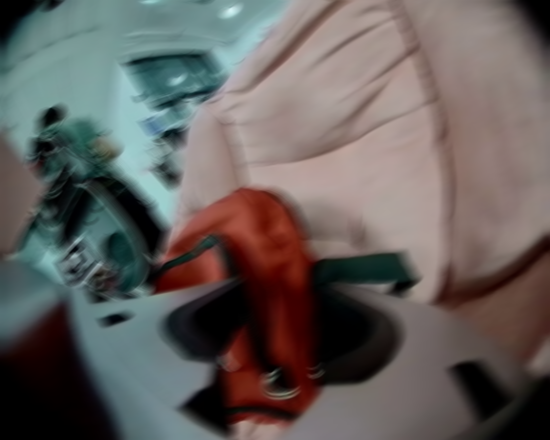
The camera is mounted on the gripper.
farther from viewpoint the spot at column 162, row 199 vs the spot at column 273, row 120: spot at column 162, row 199
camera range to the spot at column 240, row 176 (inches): 12.0
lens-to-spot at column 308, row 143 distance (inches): 7.0
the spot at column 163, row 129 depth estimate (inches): 89.4
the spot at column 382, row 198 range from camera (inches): 5.4
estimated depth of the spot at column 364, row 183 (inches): 5.9
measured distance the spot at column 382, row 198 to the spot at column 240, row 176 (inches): 10.7
